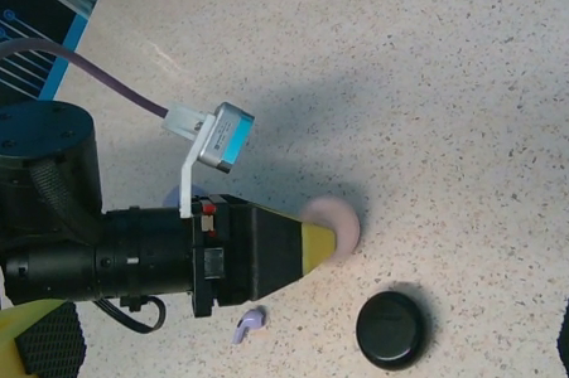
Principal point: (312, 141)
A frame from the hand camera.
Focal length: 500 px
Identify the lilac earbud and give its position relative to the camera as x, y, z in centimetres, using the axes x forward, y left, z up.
38.3, 4.9, -14.0
